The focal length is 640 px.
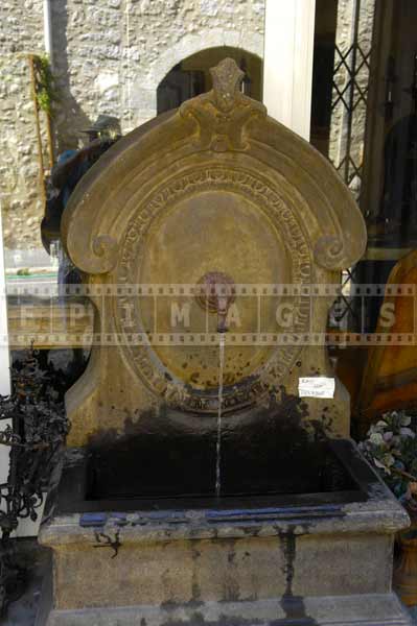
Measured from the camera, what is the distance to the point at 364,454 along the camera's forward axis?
94.1 inches

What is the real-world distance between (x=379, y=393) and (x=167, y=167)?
1.59 m

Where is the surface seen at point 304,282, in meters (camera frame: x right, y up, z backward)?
(0.34, 0.11, -2.25)

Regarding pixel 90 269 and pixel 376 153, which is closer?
pixel 90 269

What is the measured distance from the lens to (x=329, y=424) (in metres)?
2.33

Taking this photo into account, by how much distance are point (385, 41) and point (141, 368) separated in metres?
2.36

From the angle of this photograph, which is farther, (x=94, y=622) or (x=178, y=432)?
(x=178, y=432)

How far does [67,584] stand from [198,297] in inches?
39.0

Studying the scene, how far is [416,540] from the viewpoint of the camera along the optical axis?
2299 millimetres

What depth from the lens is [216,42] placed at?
2.97 m

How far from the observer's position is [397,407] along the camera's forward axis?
300 cm

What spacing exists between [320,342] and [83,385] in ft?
2.77

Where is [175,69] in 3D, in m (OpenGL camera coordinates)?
(-0.15, 1.13, -2.97)

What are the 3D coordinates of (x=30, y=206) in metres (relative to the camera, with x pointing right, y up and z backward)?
(-0.81, 0.49, -2.92)

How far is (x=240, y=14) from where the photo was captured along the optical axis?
2.89 m

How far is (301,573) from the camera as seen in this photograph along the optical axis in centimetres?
189

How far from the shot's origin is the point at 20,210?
2.90m

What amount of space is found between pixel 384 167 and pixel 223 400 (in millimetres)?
1940

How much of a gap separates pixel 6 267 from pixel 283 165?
1361 mm

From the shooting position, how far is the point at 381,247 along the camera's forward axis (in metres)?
3.54

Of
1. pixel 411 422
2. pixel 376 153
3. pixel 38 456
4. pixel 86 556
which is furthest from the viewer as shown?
pixel 376 153

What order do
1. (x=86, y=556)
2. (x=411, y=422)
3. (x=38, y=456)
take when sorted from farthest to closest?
(x=411, y=422) → (x=38, y=456) → (x=86, y=556)

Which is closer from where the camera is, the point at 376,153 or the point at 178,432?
the point at 178,432
